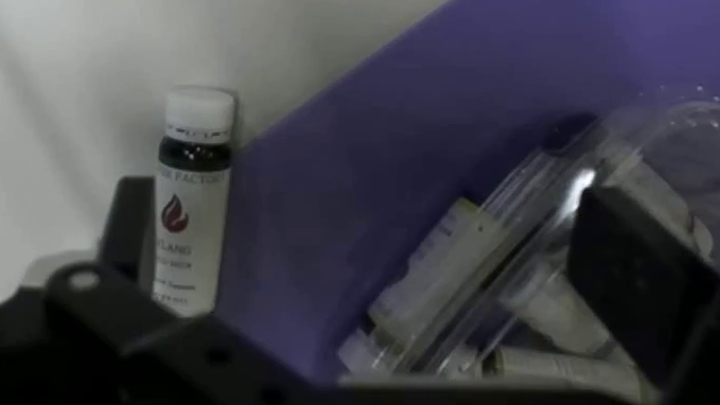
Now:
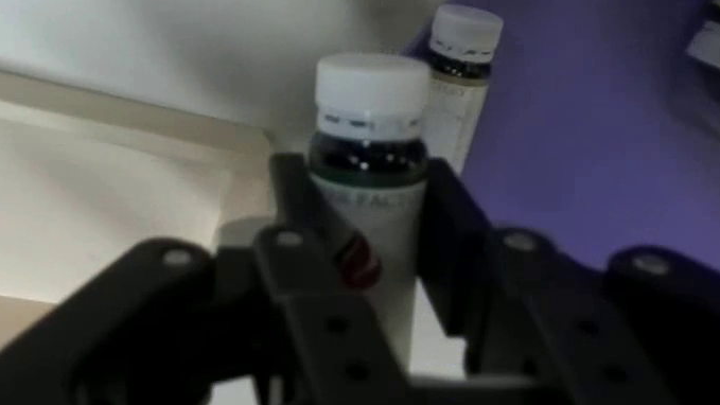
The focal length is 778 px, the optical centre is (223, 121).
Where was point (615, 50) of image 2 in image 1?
[272, 332]
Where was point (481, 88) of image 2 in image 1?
hidden
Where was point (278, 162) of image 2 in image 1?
on the gripper
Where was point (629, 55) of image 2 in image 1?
[285, 341]
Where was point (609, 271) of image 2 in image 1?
on the gripper
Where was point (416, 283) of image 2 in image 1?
on the gripper
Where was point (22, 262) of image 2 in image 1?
out of view
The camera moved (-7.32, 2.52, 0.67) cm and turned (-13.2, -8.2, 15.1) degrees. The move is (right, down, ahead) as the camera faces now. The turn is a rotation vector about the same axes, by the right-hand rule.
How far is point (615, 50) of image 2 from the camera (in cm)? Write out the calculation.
Same point in image 1: (272, 332)
Lens distortion: small
With the camera's turn undone = (272, 332) rotated by (13.2, 8.2, -15.1) degrees = (411, 118)
Shift in x = 411 - 615 = -204 px
Pixels from centre = 411 - 223 = 188 px
Depth = (focal length * move right - pixels from centre * move ahead) / shift = (778 * (-7.32) - 188 * 0.67) / (-204) = (-5694.96 - 125.96) / (-204) = -5820.92 / (-204) = 28.5 cm
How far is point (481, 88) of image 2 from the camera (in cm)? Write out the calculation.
Same point in image 1: hidden, so can't triangulate
Depth by eye ≈ 25.6 cm
